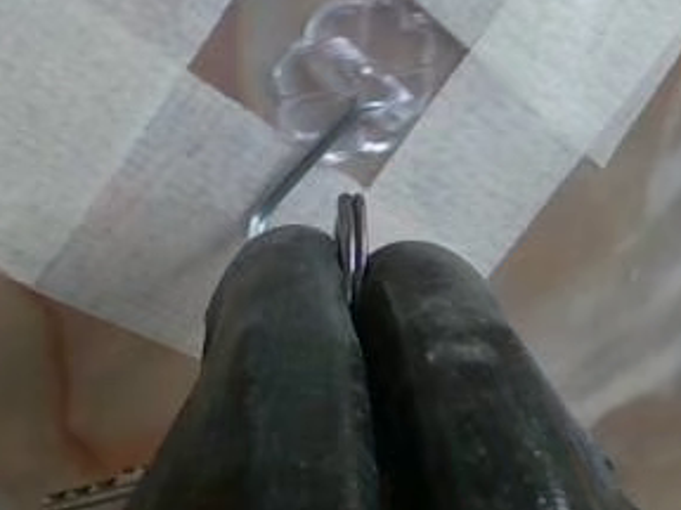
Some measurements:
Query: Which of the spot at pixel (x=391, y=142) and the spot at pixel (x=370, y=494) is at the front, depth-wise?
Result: The spot at pixel (x=370, y=494)
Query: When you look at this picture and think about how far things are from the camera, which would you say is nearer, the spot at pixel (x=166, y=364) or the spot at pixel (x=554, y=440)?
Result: The spot at pixel (x=554, y=440)
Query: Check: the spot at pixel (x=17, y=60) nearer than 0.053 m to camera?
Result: Nope
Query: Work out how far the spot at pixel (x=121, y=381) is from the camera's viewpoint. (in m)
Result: 0.134 m
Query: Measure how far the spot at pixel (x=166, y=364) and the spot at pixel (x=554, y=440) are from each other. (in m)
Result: 0.081 m
